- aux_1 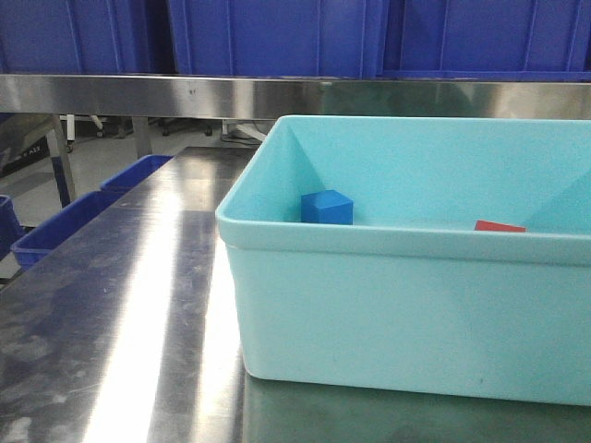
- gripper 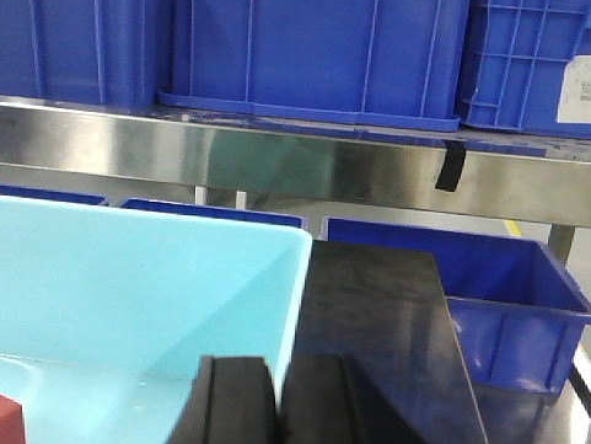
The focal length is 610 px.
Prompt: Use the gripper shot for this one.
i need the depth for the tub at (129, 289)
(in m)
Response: About 0.334 meters

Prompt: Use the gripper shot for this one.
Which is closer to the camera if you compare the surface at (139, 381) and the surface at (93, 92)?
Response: The surface at (139, 381)

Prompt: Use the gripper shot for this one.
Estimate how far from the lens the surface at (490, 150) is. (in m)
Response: About 0.532 meters

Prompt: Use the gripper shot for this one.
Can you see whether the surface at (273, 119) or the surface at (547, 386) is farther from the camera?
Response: The surface at (547, 386)

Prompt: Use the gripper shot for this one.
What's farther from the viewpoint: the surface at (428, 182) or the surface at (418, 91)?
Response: The surface at (418, 91)

